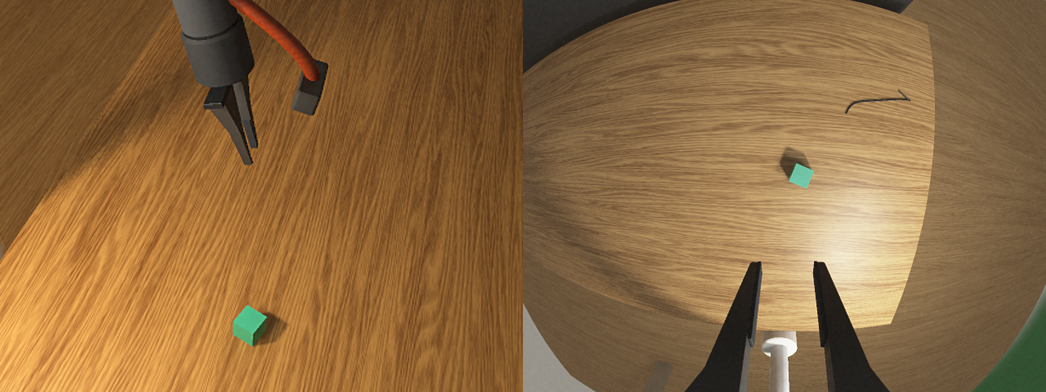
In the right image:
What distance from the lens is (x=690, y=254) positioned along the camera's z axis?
41.4cm

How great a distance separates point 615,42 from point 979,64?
1.981 meters

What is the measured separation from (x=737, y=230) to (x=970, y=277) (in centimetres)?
192.6

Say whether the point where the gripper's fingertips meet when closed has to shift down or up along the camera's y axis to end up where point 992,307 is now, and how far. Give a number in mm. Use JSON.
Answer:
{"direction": "down", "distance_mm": 1188}

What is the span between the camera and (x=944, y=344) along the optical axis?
1.409 m

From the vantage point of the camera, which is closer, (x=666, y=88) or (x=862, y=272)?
(x=666, y=88)

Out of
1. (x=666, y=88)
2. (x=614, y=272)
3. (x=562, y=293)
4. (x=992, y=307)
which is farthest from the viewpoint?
(x=992, y=307)

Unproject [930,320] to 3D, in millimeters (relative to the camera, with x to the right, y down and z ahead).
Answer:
(1216, 1033, 1303)

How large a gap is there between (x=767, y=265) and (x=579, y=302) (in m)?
2.313

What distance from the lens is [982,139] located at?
101.1 centimetres

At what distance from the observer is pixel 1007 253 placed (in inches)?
47.88

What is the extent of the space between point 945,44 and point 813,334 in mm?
2141

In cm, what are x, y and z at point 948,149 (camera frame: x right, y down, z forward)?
(98.5, -27.8, 102.7)

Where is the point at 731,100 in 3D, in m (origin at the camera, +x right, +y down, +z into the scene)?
(-0.094, -0.170, 0.355)

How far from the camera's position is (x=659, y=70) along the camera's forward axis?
13.18 inches

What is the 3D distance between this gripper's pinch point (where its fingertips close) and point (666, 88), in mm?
417

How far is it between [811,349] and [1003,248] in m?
1.905

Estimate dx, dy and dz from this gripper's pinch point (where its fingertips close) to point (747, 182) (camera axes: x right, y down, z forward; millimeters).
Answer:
(-68, -56, 292)

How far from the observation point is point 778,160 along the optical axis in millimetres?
378

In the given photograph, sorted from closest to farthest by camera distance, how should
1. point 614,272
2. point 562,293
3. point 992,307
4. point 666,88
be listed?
point 666,88, point 614,272, point 562,293, point 992,307

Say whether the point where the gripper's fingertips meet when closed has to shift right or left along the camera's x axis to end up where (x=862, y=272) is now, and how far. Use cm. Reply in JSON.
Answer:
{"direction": "right", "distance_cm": 16.7}

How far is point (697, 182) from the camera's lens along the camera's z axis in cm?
38.4

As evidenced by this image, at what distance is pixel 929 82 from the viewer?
34.6 cm

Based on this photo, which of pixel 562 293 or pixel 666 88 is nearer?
pixel 666 88

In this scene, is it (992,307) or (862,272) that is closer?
(862,272)

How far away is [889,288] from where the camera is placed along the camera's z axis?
440mm

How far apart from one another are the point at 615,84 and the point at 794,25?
40.4cm
